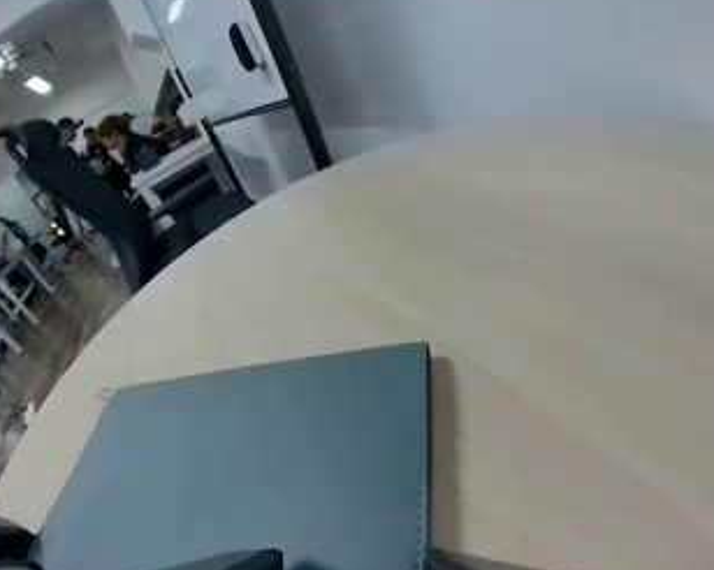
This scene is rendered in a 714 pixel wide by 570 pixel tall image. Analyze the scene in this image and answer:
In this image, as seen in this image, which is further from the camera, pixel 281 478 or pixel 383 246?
pixel 383 246

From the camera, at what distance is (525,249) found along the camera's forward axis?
0.216 meters

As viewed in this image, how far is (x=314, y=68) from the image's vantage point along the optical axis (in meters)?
1.237

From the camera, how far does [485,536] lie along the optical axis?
0.092m

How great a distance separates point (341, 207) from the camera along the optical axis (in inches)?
14.61

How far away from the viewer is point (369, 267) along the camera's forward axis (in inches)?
9.98

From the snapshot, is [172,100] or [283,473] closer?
[283,473]

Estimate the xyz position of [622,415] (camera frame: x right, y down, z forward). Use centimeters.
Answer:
(10.4, 4.5, 11.1)

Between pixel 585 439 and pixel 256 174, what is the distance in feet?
9.904

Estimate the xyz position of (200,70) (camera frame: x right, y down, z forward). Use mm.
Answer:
(-572, -839, 1241)

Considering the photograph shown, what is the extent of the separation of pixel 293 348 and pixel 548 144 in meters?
0.351

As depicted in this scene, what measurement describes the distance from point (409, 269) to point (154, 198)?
228.7 cm

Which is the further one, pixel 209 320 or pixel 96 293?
pixel 96 293

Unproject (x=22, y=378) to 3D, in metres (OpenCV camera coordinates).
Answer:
(-3.137, 0.675, 2.444)

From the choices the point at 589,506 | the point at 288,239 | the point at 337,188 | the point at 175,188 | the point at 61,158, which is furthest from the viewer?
the point at 175,188

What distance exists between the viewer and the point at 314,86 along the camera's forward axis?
1.308 m

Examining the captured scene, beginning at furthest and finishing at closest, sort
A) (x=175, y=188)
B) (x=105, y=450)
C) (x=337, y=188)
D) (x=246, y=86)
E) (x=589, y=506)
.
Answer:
(x=175, y=188) → (x=246, y=86) → (x=337, y=188) → (x=105, y=450) → (x=589, y=506)

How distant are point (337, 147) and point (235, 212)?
0.472m

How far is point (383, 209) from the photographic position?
0.333 metres

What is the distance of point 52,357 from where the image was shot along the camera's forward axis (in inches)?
97.79

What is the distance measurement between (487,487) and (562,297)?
0.366ft

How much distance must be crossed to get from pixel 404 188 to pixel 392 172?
0.219ft

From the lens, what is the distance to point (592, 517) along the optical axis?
8.5cm
